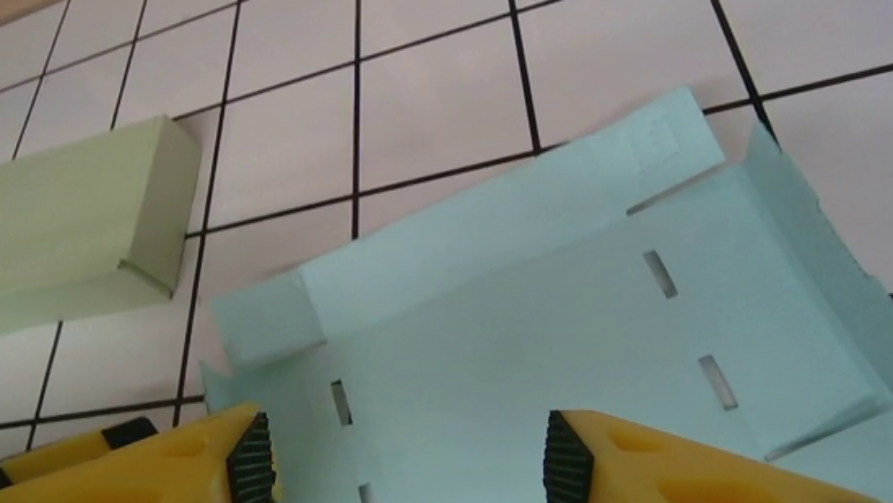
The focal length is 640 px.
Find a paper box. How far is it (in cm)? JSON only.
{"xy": [651, 284], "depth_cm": 26.7}
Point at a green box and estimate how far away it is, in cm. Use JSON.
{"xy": [74, 228], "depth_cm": 36.7}
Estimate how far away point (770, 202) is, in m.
0.26
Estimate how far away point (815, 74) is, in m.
0.28
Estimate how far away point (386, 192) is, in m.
0.34
